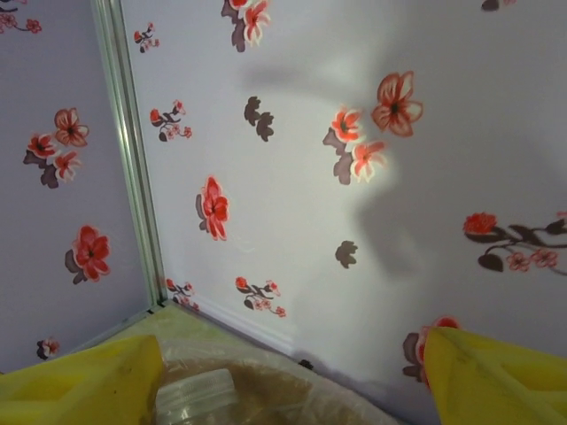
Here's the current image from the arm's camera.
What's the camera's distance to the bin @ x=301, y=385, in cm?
18.4 cm or so.
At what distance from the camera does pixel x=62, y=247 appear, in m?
Maybe 0.637 m.
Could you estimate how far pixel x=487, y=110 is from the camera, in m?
Its depth is about 0.335 m.
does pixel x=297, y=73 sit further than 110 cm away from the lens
no
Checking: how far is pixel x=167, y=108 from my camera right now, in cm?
About 61.9 cm from the camera.
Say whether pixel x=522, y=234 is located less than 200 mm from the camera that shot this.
no
